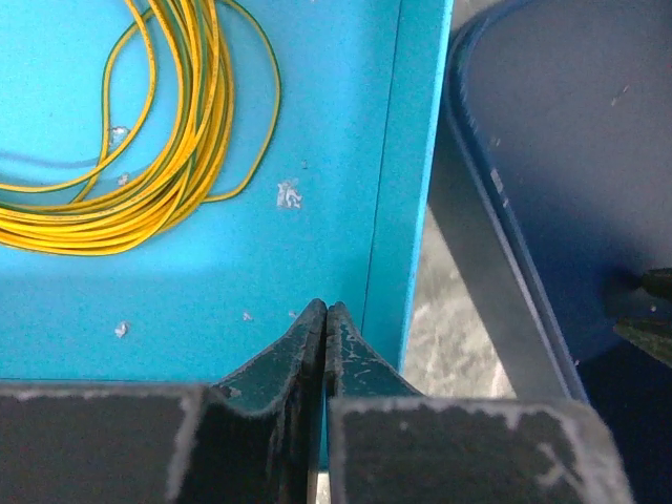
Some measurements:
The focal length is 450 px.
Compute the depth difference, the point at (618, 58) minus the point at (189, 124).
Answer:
0.025 m.
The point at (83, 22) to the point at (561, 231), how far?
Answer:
0.187 m.
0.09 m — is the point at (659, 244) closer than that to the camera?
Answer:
No.
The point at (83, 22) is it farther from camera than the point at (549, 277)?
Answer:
No.
